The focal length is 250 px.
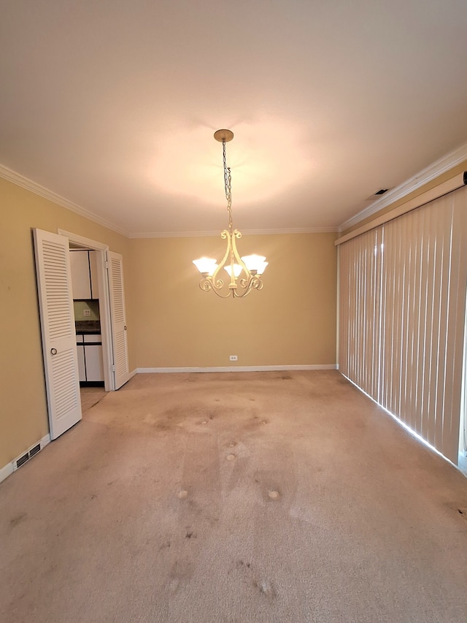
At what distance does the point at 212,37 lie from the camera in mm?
1069

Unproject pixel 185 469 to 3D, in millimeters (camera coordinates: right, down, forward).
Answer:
(-398, 1320, 2109)

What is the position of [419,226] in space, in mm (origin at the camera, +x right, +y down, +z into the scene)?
(1769, -806, 2410)

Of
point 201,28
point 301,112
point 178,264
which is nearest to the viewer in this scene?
point 201,28

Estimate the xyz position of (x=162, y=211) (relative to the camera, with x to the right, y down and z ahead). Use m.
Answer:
(-0.94, -1.32, 3.34)

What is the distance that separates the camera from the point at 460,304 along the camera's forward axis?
198cm

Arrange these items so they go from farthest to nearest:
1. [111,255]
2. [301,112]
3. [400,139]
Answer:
[111,255], [400,139], [301,112]

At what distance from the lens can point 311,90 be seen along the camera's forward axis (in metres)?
1.36

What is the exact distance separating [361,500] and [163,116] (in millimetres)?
2827

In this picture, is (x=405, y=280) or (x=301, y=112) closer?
(x=301, y=112)

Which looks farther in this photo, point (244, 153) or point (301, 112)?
point (244, 153)

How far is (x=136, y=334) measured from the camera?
4.68 m

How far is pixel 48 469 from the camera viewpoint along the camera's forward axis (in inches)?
84.9

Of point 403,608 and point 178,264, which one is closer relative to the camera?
point 403,608

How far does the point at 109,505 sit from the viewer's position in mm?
1769

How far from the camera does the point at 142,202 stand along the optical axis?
9.84ft

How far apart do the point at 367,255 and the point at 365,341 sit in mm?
1165

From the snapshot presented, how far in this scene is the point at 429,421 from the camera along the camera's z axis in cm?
233

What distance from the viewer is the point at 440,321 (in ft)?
7.13

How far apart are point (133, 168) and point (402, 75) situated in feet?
6.27

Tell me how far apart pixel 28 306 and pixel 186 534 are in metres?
2.29

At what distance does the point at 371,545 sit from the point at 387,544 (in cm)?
10

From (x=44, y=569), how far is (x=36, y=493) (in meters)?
0.70
